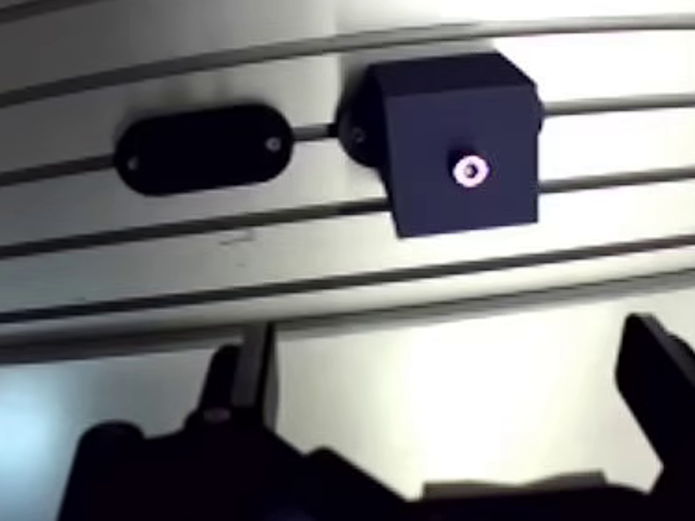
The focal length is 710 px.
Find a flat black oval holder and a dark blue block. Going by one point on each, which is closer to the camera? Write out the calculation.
Flat black oval holder: at (206, 152), depth ~ 39.1 cm
Dark blue block: at (453, 141), depth ~ 33.4 cm
Depths: 33.4 < 39.1
Answer: dark blue block
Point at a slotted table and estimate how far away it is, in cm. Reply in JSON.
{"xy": [10, 67], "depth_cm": 37.9}
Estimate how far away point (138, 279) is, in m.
0.448
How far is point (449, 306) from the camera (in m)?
0.459
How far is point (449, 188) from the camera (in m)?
0.346
